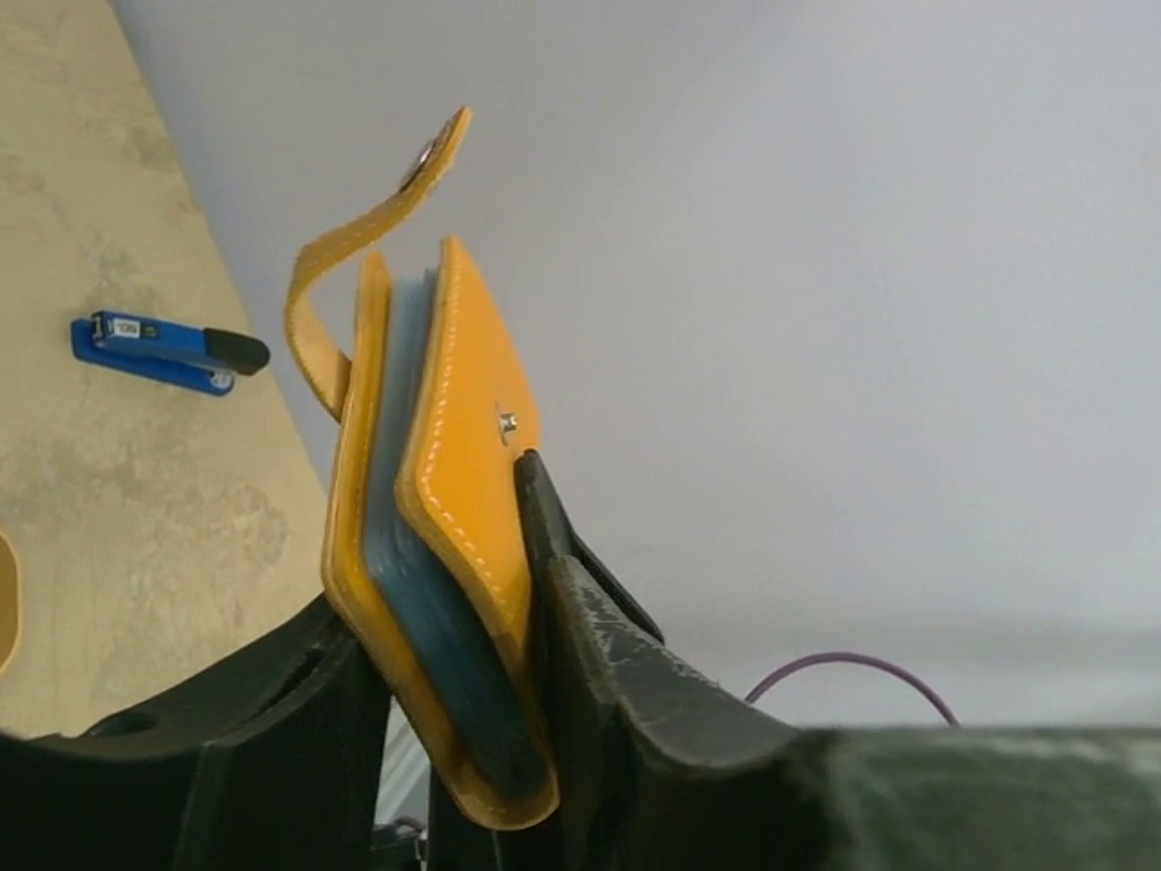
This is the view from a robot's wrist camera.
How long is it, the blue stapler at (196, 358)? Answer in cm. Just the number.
14.3
